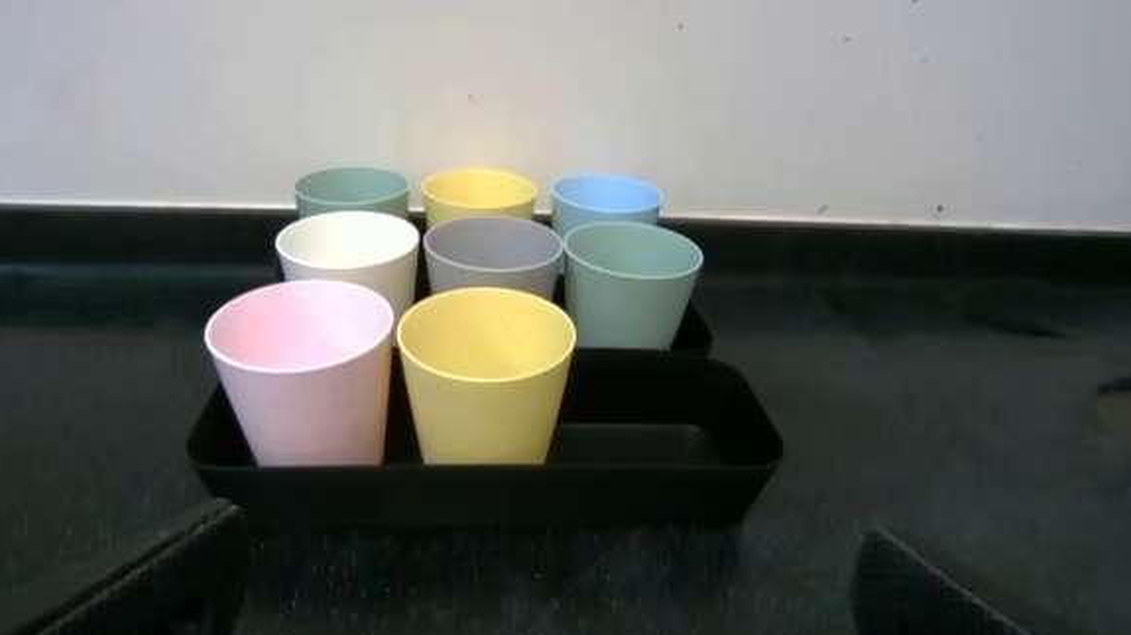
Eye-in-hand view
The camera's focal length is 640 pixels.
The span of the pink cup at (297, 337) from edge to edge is 6.4 cm.
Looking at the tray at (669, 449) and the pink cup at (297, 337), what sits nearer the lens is the pink cup.
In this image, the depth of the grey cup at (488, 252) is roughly 36.8 cm.
